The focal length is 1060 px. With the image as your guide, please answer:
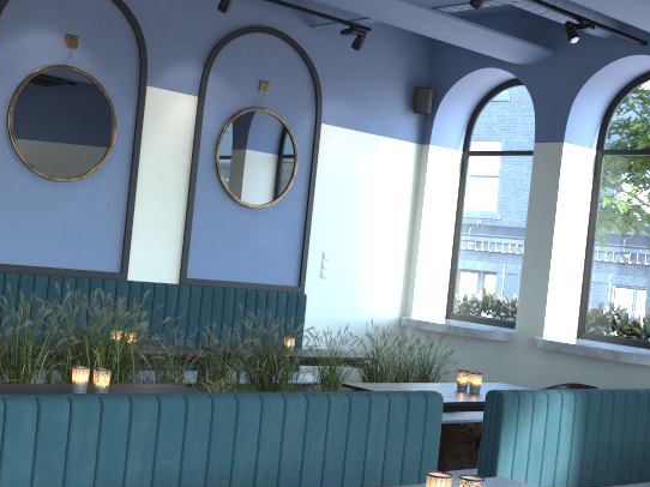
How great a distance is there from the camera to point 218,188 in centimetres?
891

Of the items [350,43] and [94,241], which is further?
[350,43]

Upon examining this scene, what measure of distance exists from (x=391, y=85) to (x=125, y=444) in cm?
696

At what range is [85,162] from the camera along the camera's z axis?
8.11m

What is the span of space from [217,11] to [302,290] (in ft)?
8.26

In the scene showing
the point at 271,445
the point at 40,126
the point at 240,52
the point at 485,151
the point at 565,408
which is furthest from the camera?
the point at 485,151

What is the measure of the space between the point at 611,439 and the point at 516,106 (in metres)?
5.30

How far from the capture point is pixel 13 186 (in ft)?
25.5

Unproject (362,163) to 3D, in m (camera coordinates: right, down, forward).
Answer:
(0.35, -0.74, 9.91)

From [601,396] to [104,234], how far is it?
14.2 feet

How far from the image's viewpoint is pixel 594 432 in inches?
209

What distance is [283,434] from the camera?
13.2 feet

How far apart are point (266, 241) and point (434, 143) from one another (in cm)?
215

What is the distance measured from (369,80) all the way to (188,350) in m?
3.69

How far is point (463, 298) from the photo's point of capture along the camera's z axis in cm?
1047

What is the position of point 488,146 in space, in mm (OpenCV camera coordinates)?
(1607, -946, 10389)

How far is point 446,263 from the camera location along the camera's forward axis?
10.6m

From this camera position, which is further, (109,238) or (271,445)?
(109,238)

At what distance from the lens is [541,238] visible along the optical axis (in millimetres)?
9161

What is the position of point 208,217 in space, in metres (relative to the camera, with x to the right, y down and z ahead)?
(-0.96, -0.21, 8.85)

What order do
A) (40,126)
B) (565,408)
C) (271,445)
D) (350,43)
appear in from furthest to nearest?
(350,43)
(40,126)
(565,408)
(271,445)

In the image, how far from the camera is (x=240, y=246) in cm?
908
